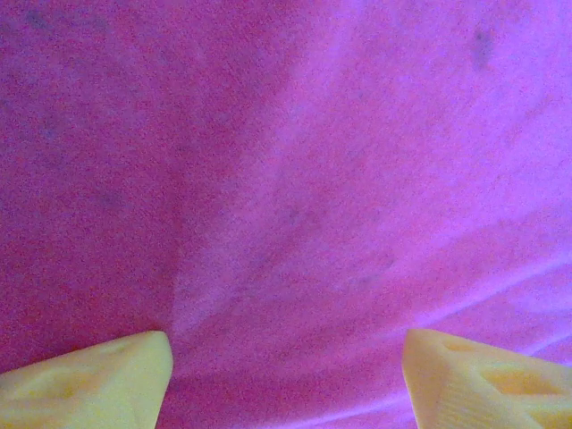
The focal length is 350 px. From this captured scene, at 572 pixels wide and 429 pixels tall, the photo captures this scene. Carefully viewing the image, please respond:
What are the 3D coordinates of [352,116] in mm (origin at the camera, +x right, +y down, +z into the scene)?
(17, -24, 83)

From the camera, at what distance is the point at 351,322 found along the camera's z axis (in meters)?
0.112

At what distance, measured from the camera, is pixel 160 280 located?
0.082m

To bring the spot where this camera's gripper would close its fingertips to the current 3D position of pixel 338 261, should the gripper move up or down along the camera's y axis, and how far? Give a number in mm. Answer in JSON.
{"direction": "up", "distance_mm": 22}

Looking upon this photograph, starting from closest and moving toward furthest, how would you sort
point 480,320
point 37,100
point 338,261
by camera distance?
point 37,100 < point 338,261 < point 480,320

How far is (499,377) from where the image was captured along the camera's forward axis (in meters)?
0.071

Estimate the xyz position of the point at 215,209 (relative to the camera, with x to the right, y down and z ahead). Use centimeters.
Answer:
(-1.5, -0.1, 8.0)

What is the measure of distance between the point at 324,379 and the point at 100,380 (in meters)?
0.075

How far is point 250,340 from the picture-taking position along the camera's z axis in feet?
0.320

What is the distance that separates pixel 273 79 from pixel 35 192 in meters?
0.052

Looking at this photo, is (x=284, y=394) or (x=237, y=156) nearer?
(x=237, y=156)

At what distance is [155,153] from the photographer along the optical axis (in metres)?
0.075

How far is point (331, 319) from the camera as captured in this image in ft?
0.354

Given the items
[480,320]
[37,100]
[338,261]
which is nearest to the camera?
[37,100]

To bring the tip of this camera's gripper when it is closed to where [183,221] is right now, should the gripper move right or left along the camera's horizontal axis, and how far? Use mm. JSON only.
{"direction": "left", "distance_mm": 23}

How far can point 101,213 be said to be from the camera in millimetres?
74

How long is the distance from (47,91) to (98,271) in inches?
1.47

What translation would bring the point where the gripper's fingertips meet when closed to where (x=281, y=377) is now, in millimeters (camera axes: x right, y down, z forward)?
(-1, 16, 17)

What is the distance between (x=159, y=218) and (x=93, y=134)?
0.86 inches

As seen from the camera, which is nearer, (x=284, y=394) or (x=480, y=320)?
(x=284, y=394)

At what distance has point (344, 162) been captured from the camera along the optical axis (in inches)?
3.45

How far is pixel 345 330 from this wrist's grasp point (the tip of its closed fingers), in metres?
0.028

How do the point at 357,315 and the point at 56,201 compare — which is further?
the point at 357,315

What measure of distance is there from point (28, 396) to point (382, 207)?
0.088 m

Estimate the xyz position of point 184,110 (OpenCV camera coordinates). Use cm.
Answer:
(-2.0, -2.2, 7.3)

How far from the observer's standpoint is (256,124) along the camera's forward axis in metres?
0.076

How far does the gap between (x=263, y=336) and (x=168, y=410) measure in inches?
1.34
